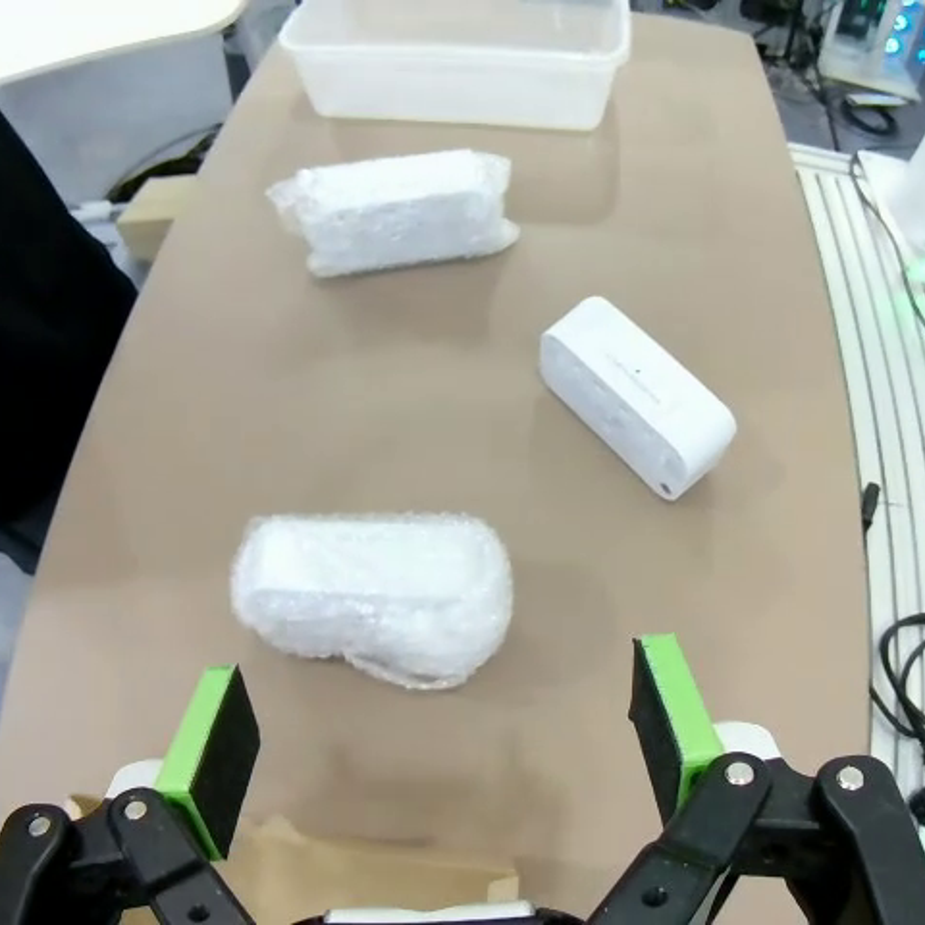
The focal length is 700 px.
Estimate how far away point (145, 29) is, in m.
0.799
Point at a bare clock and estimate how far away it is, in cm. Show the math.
Position in the image: (636, 396)
Opposite edges: (558, 320), (710, 468)
Size in the image = √((710 - 558)² + (468 - 320)²) = 212 px
Actual size ≈ 13.5 cm
Depth = focal length × actual size / size in the image = 700 × 13.5 / 212 = 44.6 cm
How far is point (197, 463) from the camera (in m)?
0.498
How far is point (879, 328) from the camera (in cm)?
66.8
